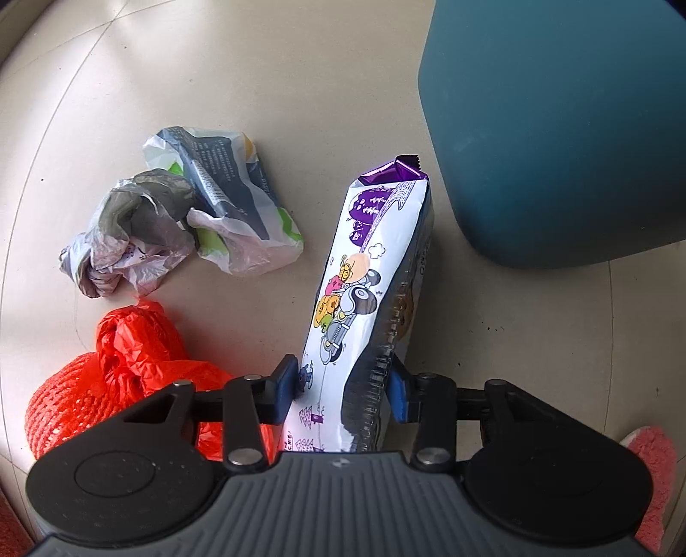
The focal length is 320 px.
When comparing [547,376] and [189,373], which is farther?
[547,376]

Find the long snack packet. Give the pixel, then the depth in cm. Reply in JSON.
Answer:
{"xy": [365, 283], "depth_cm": 12.2}

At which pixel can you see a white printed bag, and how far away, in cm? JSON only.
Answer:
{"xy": [232, 202], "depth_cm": 15.4}

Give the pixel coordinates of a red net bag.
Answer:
(107, 377)

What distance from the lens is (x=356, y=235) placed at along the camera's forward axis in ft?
0.427

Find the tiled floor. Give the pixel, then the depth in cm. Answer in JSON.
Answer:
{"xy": [326, 107], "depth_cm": 21.4}

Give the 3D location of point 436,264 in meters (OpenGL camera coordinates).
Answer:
(0.061, 0.015, -0.199)

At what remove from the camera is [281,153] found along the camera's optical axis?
0.676 ft

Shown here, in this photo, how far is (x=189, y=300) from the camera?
0.616ft

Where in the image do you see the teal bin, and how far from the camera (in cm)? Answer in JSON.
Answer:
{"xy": [558, 129], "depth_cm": 8.2}

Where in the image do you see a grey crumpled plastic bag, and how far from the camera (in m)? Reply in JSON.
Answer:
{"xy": [129, 240], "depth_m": 0.137}

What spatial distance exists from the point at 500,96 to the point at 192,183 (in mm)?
153

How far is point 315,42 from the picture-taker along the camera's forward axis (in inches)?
8.91

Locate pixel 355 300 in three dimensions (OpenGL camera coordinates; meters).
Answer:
(0.005, -0.005, -0.122)

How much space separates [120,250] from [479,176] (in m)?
0.190

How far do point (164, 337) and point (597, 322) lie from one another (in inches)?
12.10

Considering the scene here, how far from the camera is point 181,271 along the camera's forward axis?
19.0 cm

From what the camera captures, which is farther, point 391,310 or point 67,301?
point 67,301

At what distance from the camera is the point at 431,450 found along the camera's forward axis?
0.201 ft

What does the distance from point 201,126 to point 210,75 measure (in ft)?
0.201

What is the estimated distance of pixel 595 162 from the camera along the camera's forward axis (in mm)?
77

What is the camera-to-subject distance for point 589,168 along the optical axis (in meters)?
0.082

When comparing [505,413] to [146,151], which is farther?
[146,151]
